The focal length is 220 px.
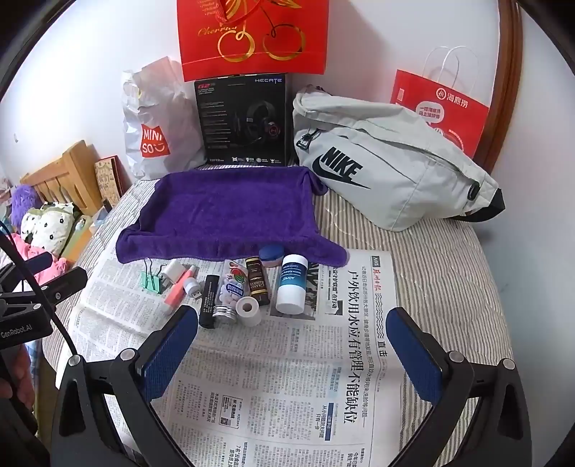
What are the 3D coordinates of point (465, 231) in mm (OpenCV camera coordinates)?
(391, -30, 386)

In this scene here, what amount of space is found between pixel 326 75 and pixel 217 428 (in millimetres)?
657

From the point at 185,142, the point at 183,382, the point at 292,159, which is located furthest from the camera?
the point at 292,159

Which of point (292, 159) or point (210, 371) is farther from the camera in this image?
point (292, 159)

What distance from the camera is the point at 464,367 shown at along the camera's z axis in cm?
5.3

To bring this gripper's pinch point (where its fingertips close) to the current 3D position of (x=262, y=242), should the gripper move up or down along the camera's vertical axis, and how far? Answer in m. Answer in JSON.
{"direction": "up", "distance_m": 0.040}

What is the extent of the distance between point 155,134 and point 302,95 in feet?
1.092

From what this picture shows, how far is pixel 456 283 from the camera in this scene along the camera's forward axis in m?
0.301

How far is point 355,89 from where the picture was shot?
415 millimetres

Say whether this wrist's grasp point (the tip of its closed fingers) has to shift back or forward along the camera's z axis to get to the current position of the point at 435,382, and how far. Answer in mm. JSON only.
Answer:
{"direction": "back", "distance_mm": 73}

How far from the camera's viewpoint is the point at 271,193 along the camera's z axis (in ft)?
1.419

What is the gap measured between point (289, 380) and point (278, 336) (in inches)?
2.36

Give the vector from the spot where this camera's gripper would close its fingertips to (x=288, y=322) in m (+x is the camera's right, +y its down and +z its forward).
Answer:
(-0.006, 0.062, 0.140)

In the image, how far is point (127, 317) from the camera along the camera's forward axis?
249 mm

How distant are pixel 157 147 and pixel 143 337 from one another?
403 mm

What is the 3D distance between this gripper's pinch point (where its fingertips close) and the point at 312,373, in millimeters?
137

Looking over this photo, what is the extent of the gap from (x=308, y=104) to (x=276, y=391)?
0.460 metres

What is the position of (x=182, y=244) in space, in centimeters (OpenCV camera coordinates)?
(-17.2, -0.1, 31.5)

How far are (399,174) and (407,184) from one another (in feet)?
0.061

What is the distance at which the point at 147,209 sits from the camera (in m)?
0.368

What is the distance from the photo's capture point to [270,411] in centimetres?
19.1

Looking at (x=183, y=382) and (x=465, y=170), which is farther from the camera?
(x=465, y=170)

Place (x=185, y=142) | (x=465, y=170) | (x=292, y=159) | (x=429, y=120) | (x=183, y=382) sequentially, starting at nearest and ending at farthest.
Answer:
(x=183, y=382)
(x=465, y=170)
(x=429, y=120)
(x=185, y=142)
(x=292, y=159)

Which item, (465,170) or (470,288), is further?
(470,288)

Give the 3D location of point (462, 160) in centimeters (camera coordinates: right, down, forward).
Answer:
(26.4, -13.2, 24.9)

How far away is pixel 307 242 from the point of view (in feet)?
1.027

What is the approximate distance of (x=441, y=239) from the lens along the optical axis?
368mm
